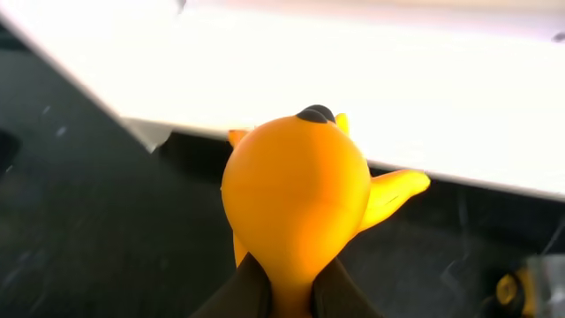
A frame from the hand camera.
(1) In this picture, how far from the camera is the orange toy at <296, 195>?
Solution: 7.4 cm
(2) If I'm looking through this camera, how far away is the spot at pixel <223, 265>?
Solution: 30.9 cm
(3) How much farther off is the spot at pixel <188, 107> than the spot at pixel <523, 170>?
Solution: 7.7 cm
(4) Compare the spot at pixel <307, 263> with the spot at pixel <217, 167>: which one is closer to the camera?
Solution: the spot at pixel <307, 263>
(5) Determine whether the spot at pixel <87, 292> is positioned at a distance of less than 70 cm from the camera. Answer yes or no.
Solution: yes
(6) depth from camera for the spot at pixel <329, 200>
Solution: 7.4 cm
